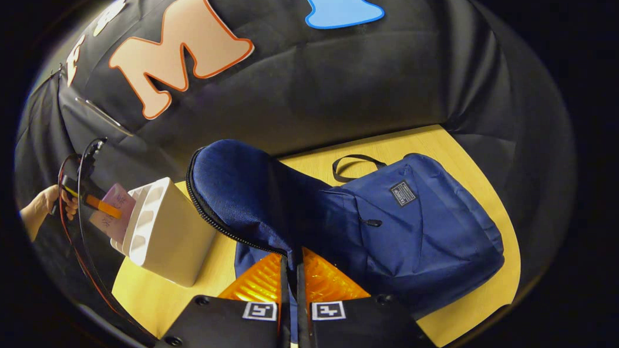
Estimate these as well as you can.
distance from camera to point (427, 130) ... 42.5 centimetres
farther object (point (344, 34) | point (148, 152)) ... point (148, 152)
lens-to-point (344, 289) distance ... 8.7 centimetres
point (214, 50) vs point (293, 149) nearer ... point (214, 50)
point (334, 84) range from camera ... 35.6 centimetres
